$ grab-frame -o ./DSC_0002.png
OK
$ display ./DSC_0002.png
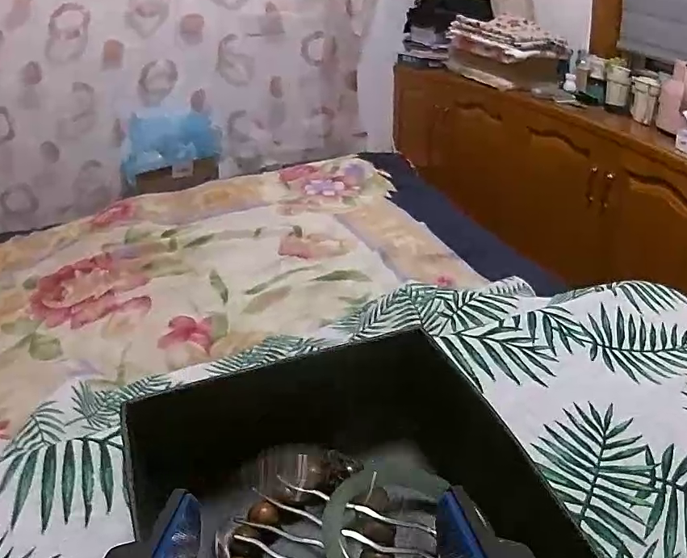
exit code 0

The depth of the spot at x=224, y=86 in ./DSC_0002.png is 1840 mm.
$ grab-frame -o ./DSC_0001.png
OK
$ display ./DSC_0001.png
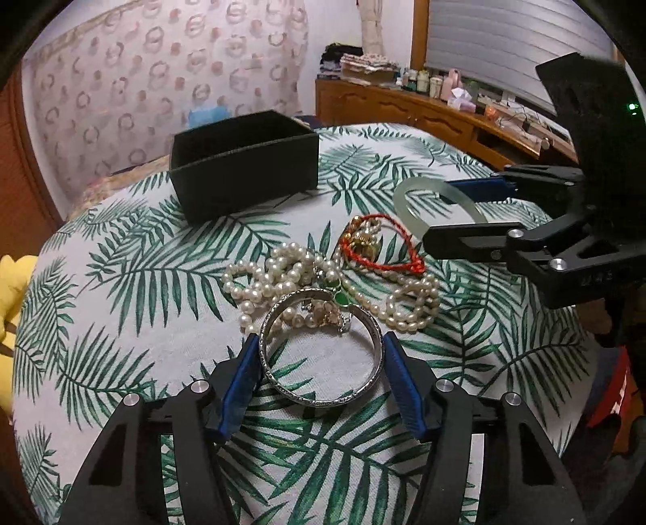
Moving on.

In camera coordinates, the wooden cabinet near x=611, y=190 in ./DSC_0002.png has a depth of 1257 mm.
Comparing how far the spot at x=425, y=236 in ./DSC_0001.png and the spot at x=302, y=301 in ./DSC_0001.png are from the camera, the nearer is the spot at x=425, y=236 in ./DSC_0001.png.
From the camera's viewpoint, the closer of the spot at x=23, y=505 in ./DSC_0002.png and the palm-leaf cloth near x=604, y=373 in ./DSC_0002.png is the spot at x=23, y=505 in ./DSC_0002.png.
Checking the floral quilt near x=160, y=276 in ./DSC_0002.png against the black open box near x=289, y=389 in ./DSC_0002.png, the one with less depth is the black open box.
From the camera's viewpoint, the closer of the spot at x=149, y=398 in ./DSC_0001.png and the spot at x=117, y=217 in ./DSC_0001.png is the spot at x=149, y=398 in ./DSC_0001.png.
